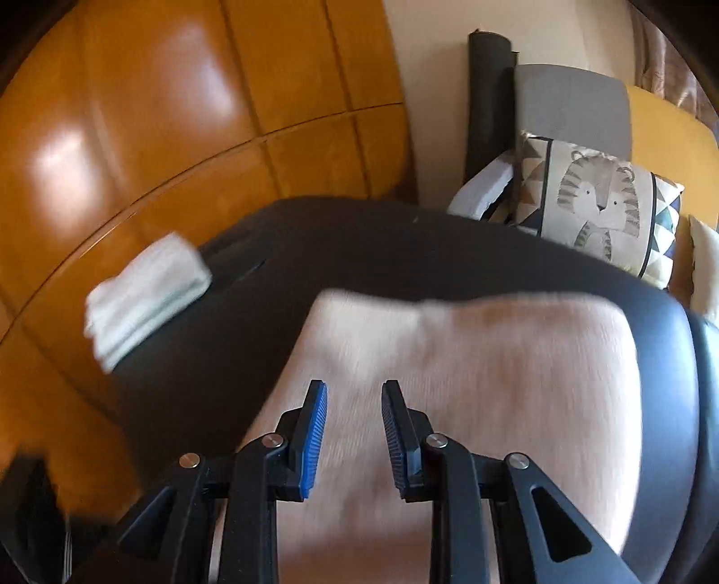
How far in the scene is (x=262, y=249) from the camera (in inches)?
17.73

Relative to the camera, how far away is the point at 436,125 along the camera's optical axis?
955 mm

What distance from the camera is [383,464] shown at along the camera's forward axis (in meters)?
0.152

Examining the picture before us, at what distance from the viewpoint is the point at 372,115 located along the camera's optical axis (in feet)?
2.771

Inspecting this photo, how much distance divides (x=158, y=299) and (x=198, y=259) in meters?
0.088

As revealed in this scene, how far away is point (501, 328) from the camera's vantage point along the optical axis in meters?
0.203

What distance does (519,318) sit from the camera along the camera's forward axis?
203mm

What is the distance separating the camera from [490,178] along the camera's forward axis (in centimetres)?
53.4

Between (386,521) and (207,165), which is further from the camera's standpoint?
(207,165)

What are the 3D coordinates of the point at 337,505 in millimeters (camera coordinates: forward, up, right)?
(136, -115, -10)

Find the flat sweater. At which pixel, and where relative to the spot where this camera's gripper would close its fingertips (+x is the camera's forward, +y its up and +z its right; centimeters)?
(472, 382), offset (4.9, -1.3, 8.2)

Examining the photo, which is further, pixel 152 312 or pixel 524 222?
pixel 524 222

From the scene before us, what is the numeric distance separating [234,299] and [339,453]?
0.893 feet

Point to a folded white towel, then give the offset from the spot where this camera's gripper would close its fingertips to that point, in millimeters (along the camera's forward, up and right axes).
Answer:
(143,295), offset (188, 60, -308)

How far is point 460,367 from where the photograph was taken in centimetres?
19.0

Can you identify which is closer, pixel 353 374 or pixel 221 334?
pixel 353 374

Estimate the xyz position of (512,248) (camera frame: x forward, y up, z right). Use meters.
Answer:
(0.315, 0.084, 0.207)

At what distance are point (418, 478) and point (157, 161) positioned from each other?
68.1 cm

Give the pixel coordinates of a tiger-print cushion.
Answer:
(598, 202)

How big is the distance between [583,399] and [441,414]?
0.108 metres
